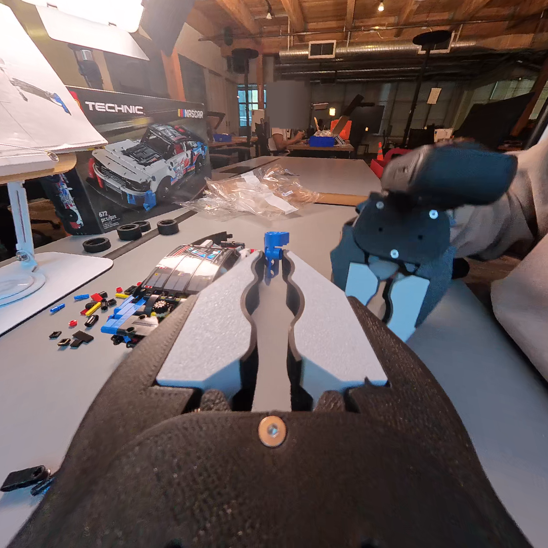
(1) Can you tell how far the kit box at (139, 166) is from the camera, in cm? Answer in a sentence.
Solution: Relative to the camera, the kit box at (139, 166) sits at a depth of 53.8 cm.
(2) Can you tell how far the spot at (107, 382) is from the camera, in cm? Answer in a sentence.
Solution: Relative to the camera, the spot at (107, 382) sits at a depth of 6.4 cm.
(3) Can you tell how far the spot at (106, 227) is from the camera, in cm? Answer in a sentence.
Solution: Relative to the camera, the spot at (106, 227) sits at a depth of 51.0 cm.
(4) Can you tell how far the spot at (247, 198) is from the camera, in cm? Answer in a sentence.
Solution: Relative to the camera, the spot at (247, 198) sits at a depth of 57.8 cm.
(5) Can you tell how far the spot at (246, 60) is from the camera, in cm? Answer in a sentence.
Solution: Relative to the camera, the spot at (246, 60) sits at a depth of 360.0 cm.
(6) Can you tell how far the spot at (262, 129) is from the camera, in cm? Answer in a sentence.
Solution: Relative to the camera, the spot at (262, 129) sits at a depth of 287.0 cm.
